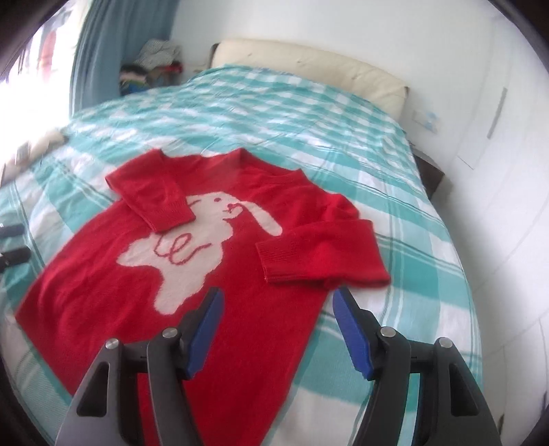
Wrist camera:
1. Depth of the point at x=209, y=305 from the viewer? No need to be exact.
0.10 metres
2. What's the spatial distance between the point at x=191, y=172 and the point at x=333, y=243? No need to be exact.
0.29 metres
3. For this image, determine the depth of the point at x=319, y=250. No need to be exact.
0.28 metres
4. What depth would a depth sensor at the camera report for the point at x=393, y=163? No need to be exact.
0.73 metres
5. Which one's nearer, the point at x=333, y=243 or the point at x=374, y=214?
the point at x=333, y=243
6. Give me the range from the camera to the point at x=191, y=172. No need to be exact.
0.38 metres
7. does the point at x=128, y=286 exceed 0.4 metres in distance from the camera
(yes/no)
no
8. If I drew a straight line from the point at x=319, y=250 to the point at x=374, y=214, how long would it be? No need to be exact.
0.18 metres
